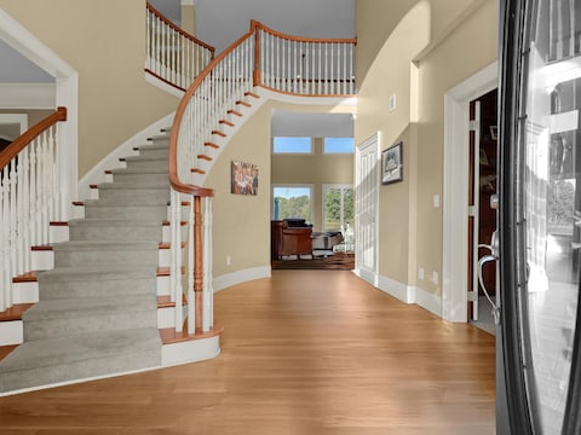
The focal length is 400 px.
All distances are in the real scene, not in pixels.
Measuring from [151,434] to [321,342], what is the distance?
1.51m

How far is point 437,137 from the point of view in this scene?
3917 millimetres

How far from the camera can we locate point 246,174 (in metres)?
5.75

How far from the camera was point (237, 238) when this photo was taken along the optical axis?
18.4ft

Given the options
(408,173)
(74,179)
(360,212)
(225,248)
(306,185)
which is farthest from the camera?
(306,185)

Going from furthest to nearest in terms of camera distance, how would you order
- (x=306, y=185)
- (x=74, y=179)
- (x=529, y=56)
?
(x=306, y=185), (x=74, y=179), (x=529, y=56)

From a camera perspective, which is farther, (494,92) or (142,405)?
(494,92)

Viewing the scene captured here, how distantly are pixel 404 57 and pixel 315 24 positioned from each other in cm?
526

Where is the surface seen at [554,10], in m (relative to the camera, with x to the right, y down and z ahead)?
(0.51, -0.40, 0.83)

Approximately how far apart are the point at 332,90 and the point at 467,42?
11.8ft

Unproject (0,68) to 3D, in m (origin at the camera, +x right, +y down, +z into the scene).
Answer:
(-3.52, -1.82, 4.56)

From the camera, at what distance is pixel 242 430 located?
5.72ft

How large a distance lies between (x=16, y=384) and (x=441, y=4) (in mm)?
4231

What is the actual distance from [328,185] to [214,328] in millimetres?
10331

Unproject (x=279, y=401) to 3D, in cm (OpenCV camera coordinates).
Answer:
(-6, 93, 201)

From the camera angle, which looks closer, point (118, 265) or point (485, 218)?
point (118, 265)

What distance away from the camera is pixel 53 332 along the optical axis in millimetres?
2410

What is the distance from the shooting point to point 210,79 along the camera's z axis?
5.04m

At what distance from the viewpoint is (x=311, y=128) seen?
1088 centimetres

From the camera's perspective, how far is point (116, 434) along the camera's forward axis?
5.44ft

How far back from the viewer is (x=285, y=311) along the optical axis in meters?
3.89

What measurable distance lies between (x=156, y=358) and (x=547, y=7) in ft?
8.00

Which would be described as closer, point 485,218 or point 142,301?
point 142,301
